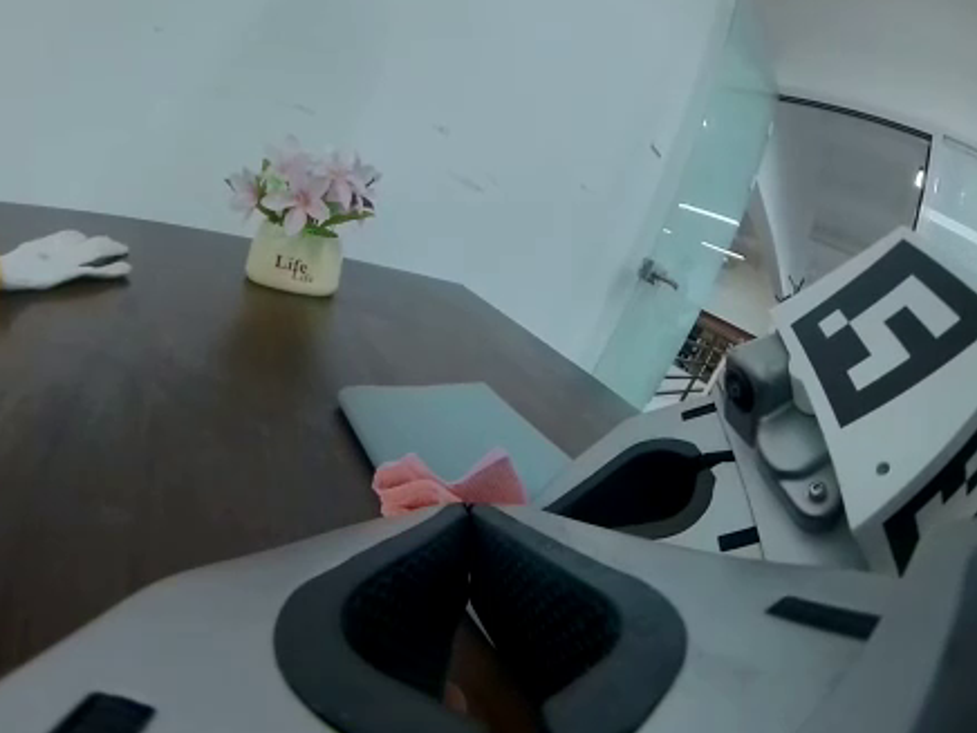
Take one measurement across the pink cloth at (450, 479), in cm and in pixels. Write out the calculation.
Actual size: about 6.4 cm
Edge pixels: (375, 488), (516, 473)
Size in pixels = sqrt((516 - 375)^2 + (488 - 473)^2) = 142 px
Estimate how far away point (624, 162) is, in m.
1.031
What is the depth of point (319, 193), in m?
0.333
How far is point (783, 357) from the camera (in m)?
0.095
